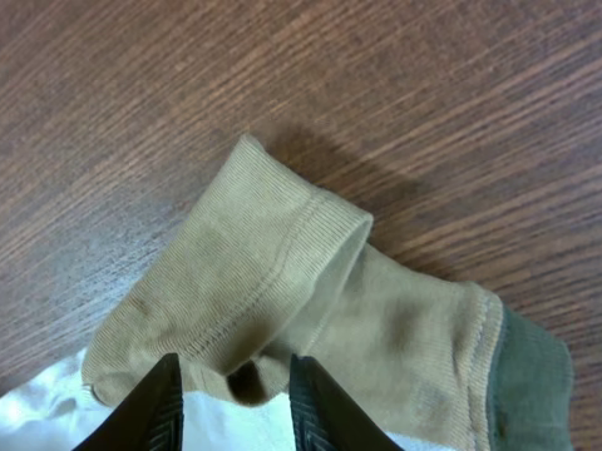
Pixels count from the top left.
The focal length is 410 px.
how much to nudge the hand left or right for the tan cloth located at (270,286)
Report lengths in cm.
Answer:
The side offset from the fingertips to the tan cloth located at (270,286) works out to 0.7 cm to the right.
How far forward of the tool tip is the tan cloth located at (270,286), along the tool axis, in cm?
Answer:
Along the tool axis, the tan cloth located at (270,286) sits beyond the tool tip by 2.4 cm.
